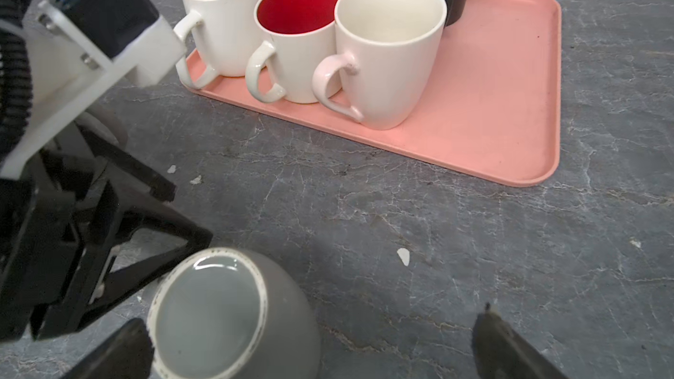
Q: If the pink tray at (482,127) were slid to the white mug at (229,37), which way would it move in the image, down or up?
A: up
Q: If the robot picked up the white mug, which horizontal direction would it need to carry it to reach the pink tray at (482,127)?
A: right
